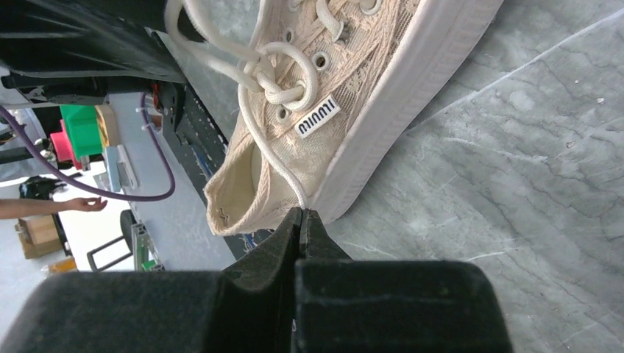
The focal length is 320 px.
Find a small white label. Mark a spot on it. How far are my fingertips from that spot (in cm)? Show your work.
Where the fingertips would meet: at (305, 215), depth ≈ 14.9 cm
Small white label: at (318, 116), depth ≈ 14.2 cm
Forward = object depth - fingertip depth = 14.2 - 14.9 = -0.7 cm
Right of the fingertips ≈ 0.6 cm
Down from the fingertips ≈ -4.5 cm
Total distance = √(forward² + right² + down²) = √((-0.7)² + 0.6² + (-4.5)²) = 4.6 cm
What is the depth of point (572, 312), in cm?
13.9
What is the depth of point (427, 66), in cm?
13.4
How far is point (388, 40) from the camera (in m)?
0.123
